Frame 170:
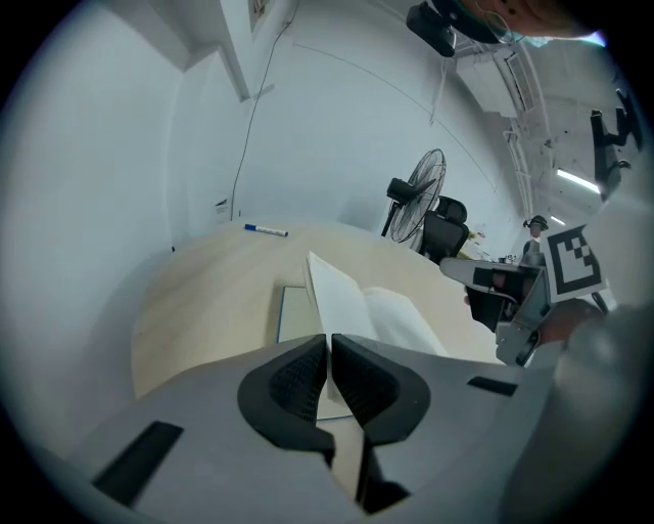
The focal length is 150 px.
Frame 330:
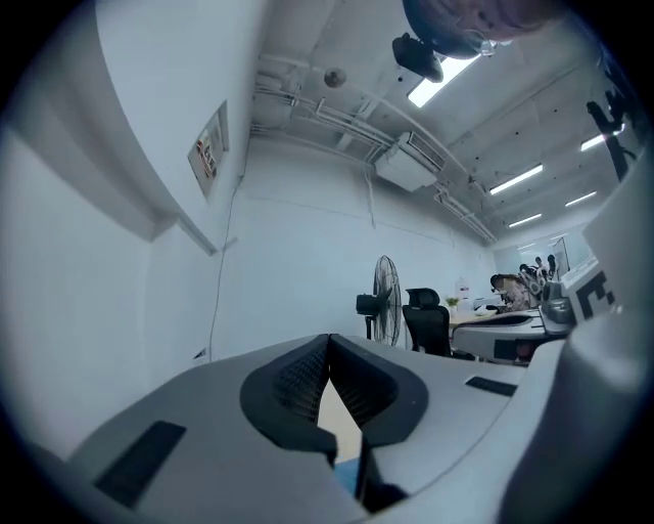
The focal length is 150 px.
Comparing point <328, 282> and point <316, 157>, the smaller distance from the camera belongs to point <328, 282>.
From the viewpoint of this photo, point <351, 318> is 1707 mm away.
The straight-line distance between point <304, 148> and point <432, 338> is 2723 mm.
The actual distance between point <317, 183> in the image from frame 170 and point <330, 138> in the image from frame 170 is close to 422 mm.
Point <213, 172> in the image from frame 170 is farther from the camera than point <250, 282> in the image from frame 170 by 451 mm.
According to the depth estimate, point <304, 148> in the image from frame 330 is 1957 mm from the camera.
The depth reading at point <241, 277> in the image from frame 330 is 1351 mm.
